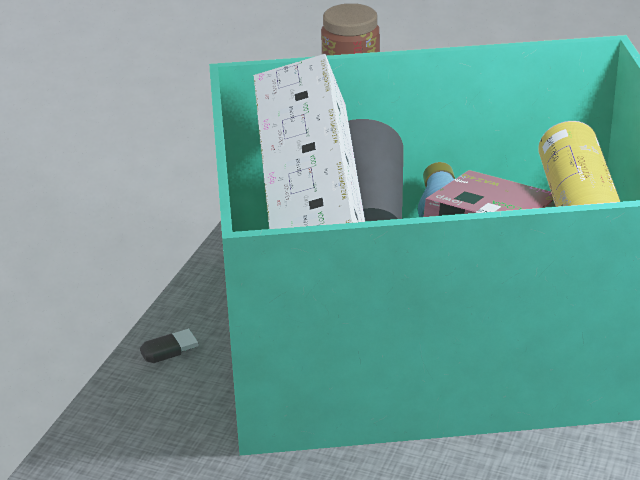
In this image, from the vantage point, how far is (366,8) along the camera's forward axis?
158.9 cm

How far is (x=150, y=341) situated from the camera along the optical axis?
1264 mm

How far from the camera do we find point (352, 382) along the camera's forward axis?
1118 mm

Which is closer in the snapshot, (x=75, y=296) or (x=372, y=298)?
(x=372, y=298)

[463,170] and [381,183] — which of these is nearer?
[381,183]

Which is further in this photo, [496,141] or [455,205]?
[496,141]

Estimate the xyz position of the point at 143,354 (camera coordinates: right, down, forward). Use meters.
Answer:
(-0.163, 0.106, 1.257)

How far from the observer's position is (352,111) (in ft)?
4.302

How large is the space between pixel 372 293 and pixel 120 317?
1.614 meters

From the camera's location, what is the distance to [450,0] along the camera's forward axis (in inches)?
150.74

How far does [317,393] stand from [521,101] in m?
0.386

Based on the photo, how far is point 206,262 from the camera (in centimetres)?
139.2

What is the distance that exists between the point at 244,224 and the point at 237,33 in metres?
2.382

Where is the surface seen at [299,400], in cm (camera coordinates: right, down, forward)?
(-1.7, 13.2, 112.3)

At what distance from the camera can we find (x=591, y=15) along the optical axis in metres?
3.720

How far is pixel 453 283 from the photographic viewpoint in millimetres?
1073

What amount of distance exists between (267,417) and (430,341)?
15.1 centimetres

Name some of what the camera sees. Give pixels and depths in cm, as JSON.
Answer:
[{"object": "box", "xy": [306, 147], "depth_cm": 113.8}]
